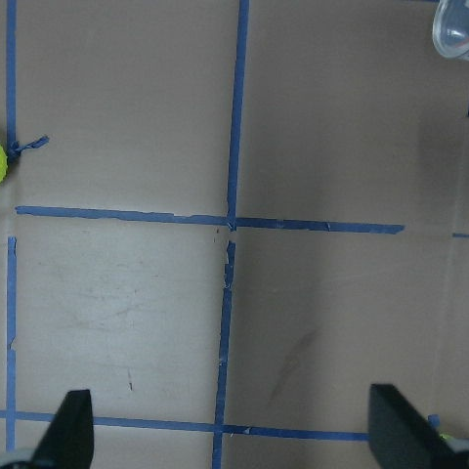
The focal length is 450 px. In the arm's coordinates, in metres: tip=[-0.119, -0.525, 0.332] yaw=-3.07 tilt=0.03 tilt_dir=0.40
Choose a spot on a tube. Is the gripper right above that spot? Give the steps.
Tube: at (468, 27)
Going straight down, the gripper lands at: (213, 252)
Gap right in the picture ~ 0.225 m
Gap up in the picture ~ 0.210 m
Picture right, in the arm's axes = (cos(yaw), sin(yaw)) = (cos(-3.07), sin(-3.07)) = (-0.997, -0.072)
Picture up, in the arm's axes = (-sin(yaw), cos(yaw)) = (0.072, -0.997)
Move = gap right * picture right + gap up * picture up = 0.225 * (-0.997, -0.072) + 0.210 * (0.072, -0.997) = (-0.209, -0.226) m
Target = tip + move = (-0.119, -0.525) + (-0.209, -0.226) = (-0.328, -0.751) m
Distance to move = sqrt((-0.209)**2 + (-0.226)**2) = 0.308 m
Lined up (within 0.02 m)? 0.308 >= 0.02, so no
